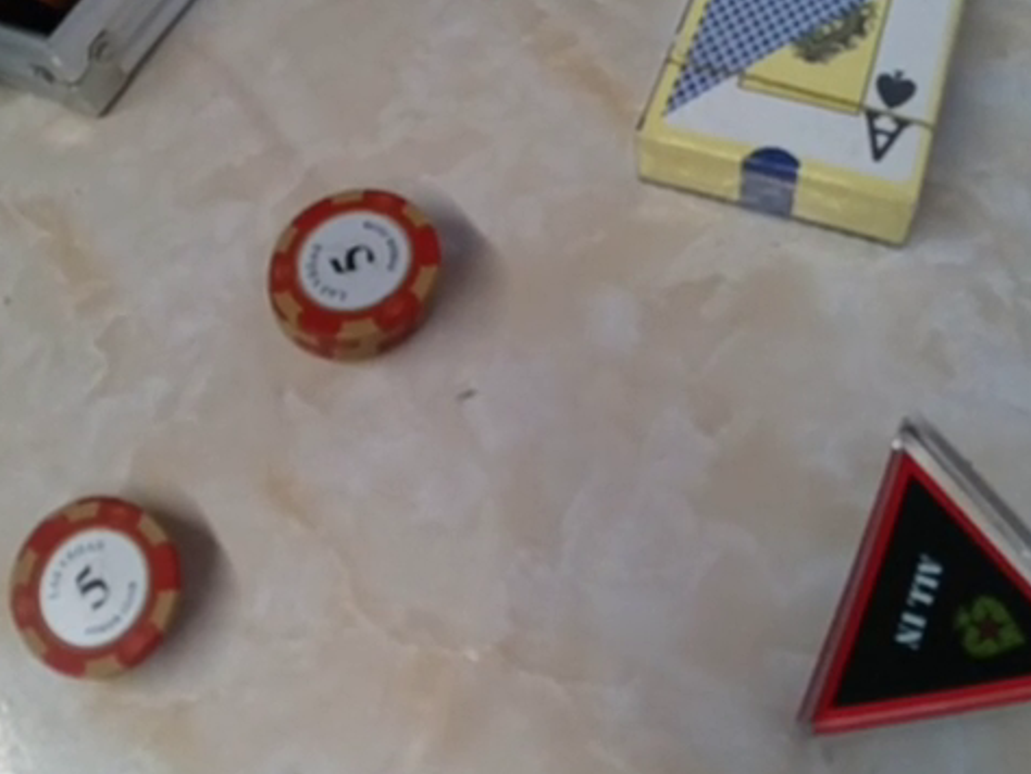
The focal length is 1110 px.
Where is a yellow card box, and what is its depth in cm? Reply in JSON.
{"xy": [797, 96], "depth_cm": 24.4}
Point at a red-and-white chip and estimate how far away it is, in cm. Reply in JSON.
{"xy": [96, 579], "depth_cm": 23.4}
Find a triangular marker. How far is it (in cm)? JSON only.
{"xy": [960, 618], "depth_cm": 20.3}
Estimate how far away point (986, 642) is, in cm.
20.0
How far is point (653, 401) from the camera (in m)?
0.241
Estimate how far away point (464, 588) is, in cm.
23.1
